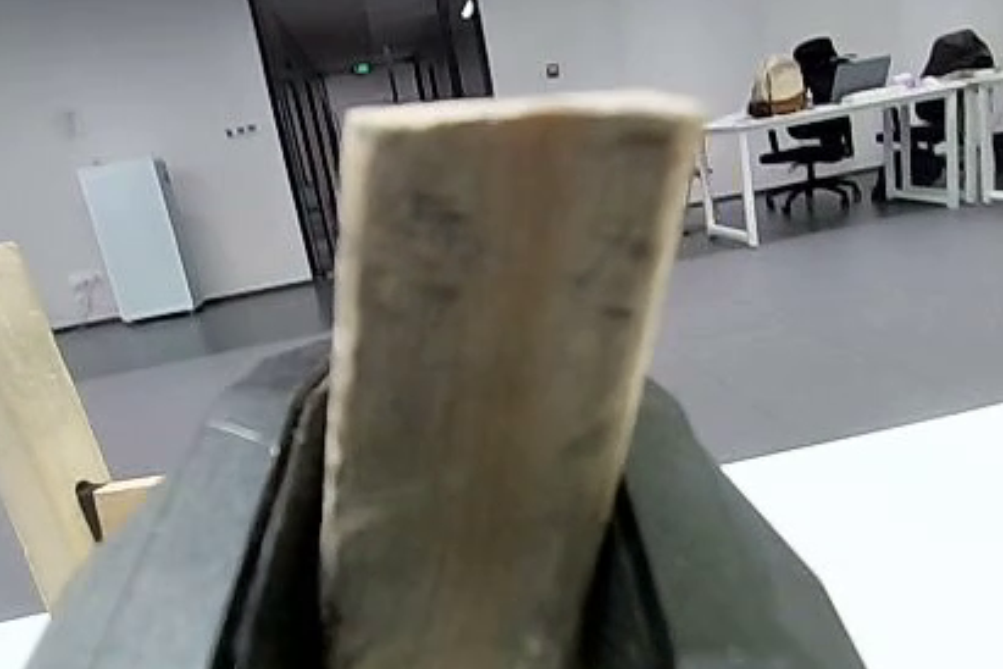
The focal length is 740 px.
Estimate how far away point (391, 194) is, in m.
0.056
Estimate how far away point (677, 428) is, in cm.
7.2
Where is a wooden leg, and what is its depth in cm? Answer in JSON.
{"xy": [511, 225], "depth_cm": 5.7}
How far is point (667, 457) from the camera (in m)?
0.069
